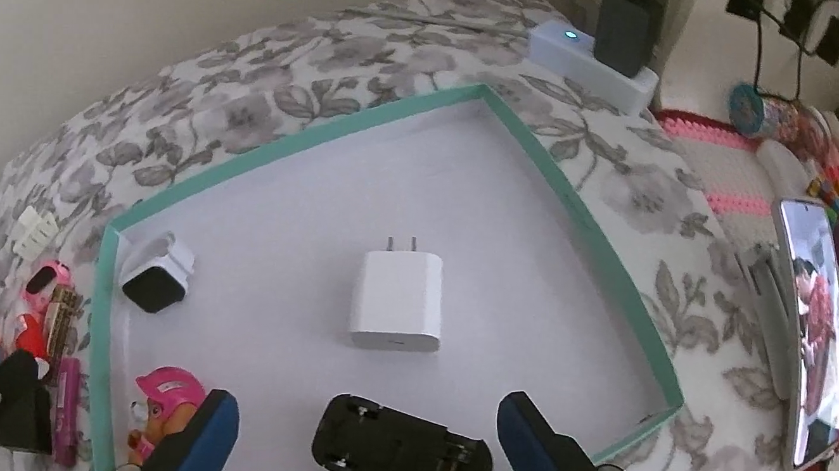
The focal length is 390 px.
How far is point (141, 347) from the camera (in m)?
0.22
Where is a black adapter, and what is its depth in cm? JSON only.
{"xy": [630, 17], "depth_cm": 17.8}
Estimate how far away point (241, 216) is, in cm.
25.1
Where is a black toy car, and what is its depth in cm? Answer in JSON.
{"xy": [401, 454], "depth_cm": 14.6}
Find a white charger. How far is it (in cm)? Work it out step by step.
Pixel: (397, 294)
Edges: (354, 291), (441, 296)
Apparent size = √((441 − 354)² + (296 − 291)²) = 87 px
Actual size ≈ 4.0 cm
Distance from the camera = focal length × actual size / apparent size = 390 × 4.0 / 87 = 17.9 cm
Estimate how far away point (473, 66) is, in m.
0.29
